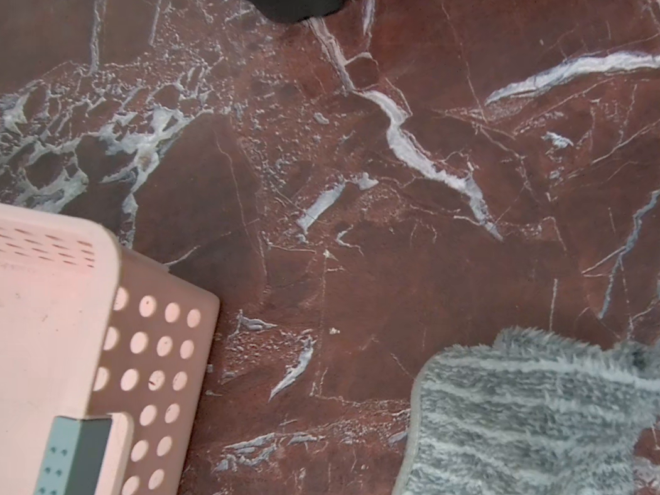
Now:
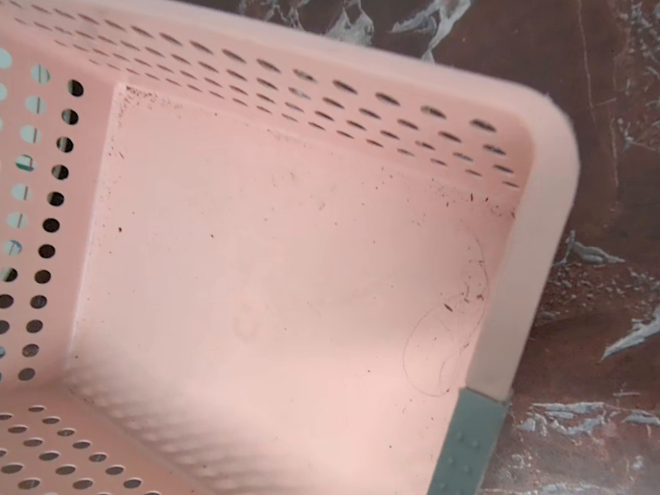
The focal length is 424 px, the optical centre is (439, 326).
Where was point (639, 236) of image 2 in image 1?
[283, 307]
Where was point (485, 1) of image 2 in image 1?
[169, 160]
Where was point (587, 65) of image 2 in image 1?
[239, 198]
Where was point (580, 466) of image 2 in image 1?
[263, 488]
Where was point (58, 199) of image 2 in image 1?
out of view
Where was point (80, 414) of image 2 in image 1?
out of view
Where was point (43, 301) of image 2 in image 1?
out of view
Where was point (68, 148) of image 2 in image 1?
out of view
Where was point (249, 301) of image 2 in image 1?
out of view
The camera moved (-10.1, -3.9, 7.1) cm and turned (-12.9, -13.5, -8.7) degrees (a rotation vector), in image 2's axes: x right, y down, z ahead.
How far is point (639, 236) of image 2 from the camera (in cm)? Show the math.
In image 1: (283, 307)
Lens distortion: small
Without the rotation = (283, 307) rotated by (12.9, 13.5, 8.7) degrees = (397, 196)
Shift in x = 397 − 639 = -242 px
Pixels from centre = 397 − 439 = -42 px
Depth = (focal length × move right − pixels from centre × move ahead) / shift = (424 × (-10.1) − (-42) × 7.1) / (-242) = (-4282.4 − (-298.2)) / (-242) = -3984.2 / (-242) = 16.5 cm
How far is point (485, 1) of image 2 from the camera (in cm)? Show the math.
In image 1: (169, 160)
Lens distortion: small, but non-square pixels can throw off triangulation
Estimated depth ≈ 18.2 cm
